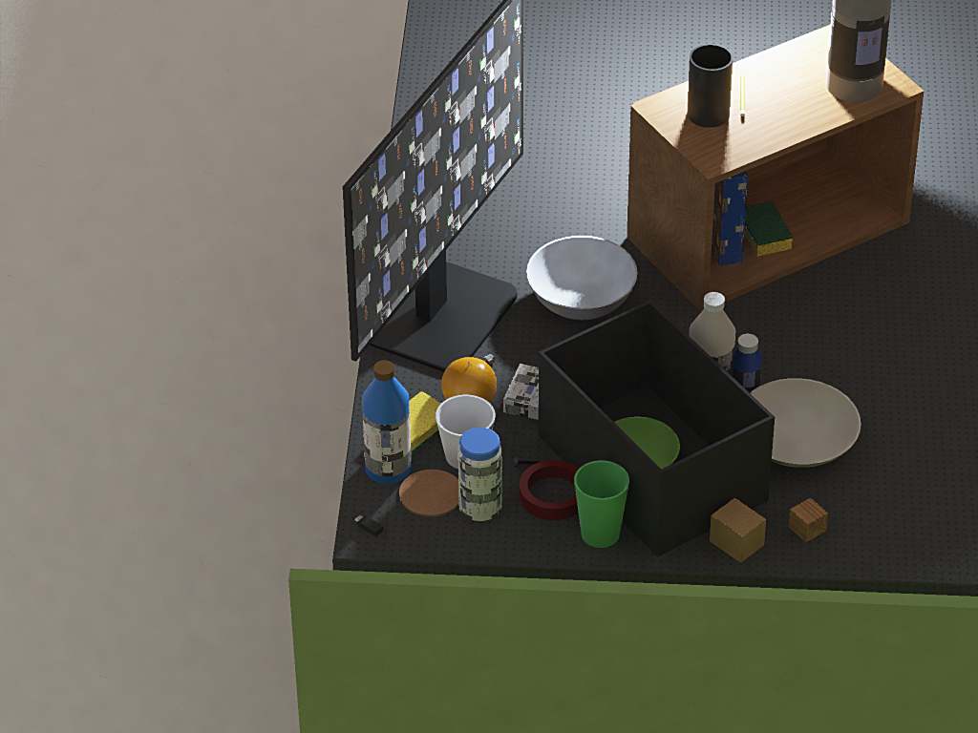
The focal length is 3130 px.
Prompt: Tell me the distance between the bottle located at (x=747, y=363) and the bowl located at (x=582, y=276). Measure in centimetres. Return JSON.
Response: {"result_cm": 38}

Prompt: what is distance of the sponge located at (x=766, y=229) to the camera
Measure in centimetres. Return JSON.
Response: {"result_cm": 493}

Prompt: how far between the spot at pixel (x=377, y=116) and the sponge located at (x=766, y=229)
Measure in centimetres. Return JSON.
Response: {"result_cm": 155}

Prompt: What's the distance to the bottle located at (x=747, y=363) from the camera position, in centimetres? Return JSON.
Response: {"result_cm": 465}

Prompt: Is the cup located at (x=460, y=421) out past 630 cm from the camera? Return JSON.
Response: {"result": false}

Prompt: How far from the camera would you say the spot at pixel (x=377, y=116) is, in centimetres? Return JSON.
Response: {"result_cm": 630}

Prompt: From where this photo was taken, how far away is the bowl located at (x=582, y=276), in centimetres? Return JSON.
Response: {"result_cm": 490}

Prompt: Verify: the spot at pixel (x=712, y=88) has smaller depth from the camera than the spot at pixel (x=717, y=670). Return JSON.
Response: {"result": false}

